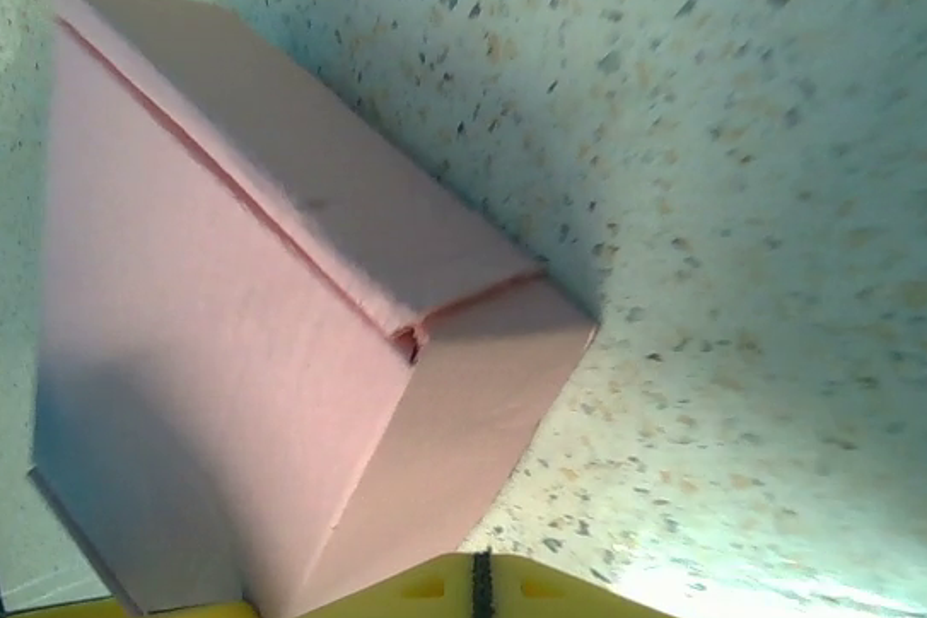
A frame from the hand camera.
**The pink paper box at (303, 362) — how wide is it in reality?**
approximately 12 cm

